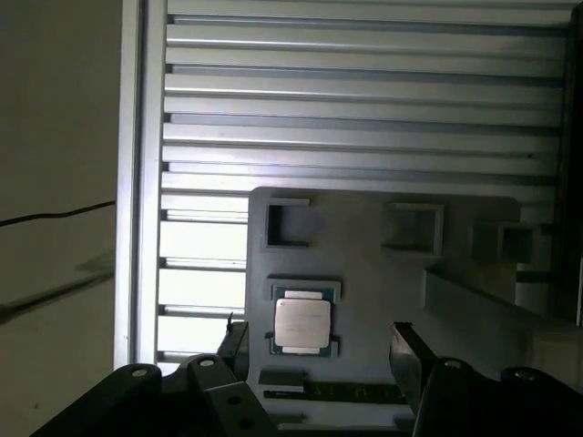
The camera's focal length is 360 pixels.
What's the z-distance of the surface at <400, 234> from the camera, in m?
0.287 m
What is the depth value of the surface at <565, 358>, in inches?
5.9 in
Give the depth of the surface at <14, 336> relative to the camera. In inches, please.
45.2 in
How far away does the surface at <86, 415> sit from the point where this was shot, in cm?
7.8 cm
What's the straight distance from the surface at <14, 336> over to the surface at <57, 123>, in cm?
69.9 cm
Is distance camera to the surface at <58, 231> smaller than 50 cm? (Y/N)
N
